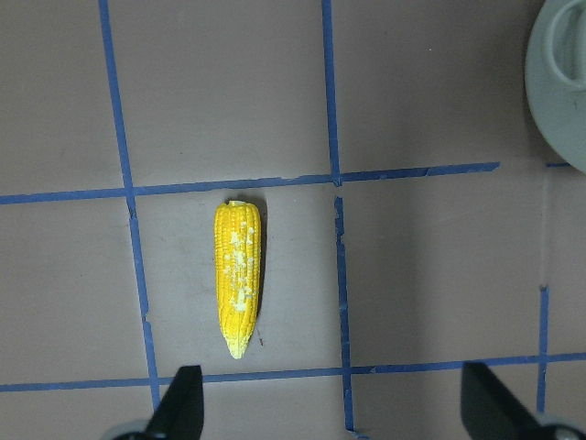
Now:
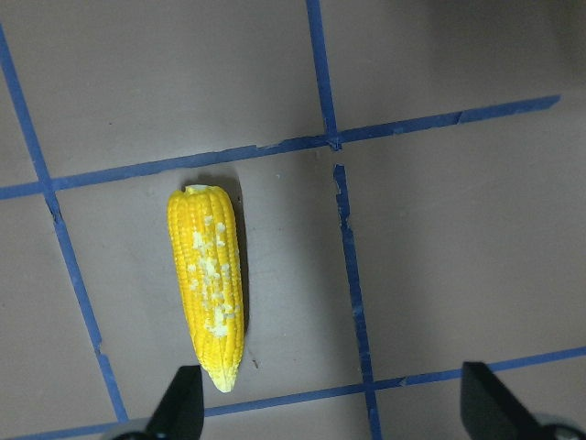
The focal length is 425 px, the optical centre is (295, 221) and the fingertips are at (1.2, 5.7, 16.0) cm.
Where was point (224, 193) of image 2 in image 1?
[256, 208]
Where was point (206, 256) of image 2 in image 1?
[238, 249]
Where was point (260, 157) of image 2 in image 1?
[283, 186]
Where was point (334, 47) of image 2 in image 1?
[342, 115]
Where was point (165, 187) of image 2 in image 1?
[213, 201]
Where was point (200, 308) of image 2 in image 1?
[229, 287]
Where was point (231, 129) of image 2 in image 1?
[264, 164]
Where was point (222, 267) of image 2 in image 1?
[248, 259]
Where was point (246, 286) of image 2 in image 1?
[262, 278]
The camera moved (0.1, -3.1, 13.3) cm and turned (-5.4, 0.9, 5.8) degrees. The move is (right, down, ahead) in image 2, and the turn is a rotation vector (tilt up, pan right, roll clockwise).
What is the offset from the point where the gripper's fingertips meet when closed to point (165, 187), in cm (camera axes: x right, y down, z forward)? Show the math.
Same point in image 1: (213, 201)
Lens distortion: small
With the camera's turn undone = (213, 201) rotated by (5.4, -0.9, -5.8) degrees = (202, 169)
Parallax in x = 202 - 165 = 37 px
Pixels from centre = 202 - 295 = -93 px
Depth = (focal length × move right - pixels from centre × move ahead) / parallax = (425 × 0.1 - (-93) × 13.3) / 37 = (42.5 - (-1236.9)) / 37 = 1279.4 / 37 = 34.6 cm
Right of the camera = (x - centre x) × depth / focal length = (165 - 295) × 34.6 / 425 = -10.6 cm
Down from the camera = (y - centre y) × depth / focal length = (187 - 221) × 34.6 / 425 = -2.8 cm
Offset = (right, down, depth) - fingertips = (-10.6, -2.8, 34.6) - (1.2, 5.7, 16.0) = (-11.8, -8.5, 18.6) cm
Between the fingers? no
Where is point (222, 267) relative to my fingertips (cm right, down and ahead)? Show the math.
Same point in image 1: (248, 259)
Lens distortion: small
With the camera's turn undone = (248, 259) rotated by (5.4, -0.9, -5.8) degrees = (244, 224)
Parallax in y = 224 - 267 = -43 px
Pixels from centre = 224 - 221 = 3 px
Depth = (focal length × move down - pixels from centre × move ahead) / parallax = (425 × (-3.1) - 3 × 13.3) / (-43) = (-1317.5 - 39.9) / (-43) = -1357.4 / (-43) = 31.6 cm
Right of the camera = (x - centre x) × depth / focal length = (222 - 295) × 31.6 / 425 = -5.4 cm
Down from the camera = (y - centre y) × depth / focal length = (267 - 221) × 31.6 / 425 = 3.4 cm
Offset = (right, down, depth) - fingertips = (-5.4, 3.4, 31.6) - (1.2, 5.7, 16.0) = (-6.6, -2.3, 15.6) cm
Between the fingers? no
